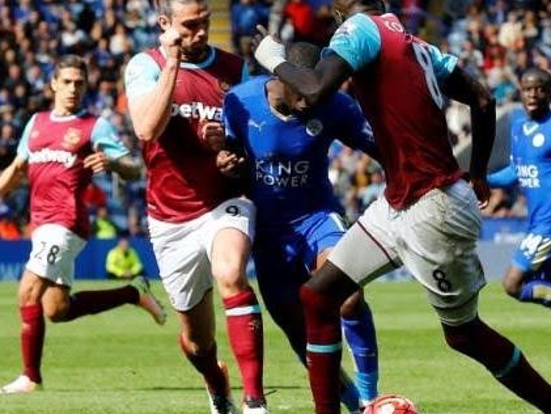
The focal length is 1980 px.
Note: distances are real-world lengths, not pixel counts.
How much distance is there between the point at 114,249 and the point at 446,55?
83.8ft

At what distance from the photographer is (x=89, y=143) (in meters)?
15.4

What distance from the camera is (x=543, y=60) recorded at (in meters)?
41.2

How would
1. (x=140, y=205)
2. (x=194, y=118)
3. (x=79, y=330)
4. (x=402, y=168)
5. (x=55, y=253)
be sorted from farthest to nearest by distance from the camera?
(x=140, y=205), (x=79, y=330), (x=55, y=253), (x=194, y=118), (x=402, y=168)

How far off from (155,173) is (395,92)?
2320 mm

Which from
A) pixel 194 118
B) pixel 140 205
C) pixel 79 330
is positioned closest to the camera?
pixel 194 118

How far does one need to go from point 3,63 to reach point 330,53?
29.4 m

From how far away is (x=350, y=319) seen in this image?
36.6 feet

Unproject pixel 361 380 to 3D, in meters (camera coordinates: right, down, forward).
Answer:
(0.49, 0.98, 11.18)

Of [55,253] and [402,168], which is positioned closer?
[402,168]

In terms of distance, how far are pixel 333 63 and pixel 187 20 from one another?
192cm

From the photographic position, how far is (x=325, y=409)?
9624mm

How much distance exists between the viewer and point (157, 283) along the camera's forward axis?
108ft

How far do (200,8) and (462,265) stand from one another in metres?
2.35

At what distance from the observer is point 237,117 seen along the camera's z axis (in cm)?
1113

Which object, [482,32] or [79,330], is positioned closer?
[79,330]

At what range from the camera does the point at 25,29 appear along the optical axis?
39.2 m

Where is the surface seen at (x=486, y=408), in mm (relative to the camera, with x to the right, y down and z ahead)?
(1434, 1367, 13421)

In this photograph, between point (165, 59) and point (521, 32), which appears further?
point (521, 32)

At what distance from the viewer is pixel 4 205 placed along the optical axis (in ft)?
115

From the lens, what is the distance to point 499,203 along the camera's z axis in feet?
120

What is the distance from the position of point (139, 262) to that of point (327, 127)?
78.9ft

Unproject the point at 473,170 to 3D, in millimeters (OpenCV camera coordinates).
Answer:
(986, -180, 9845)
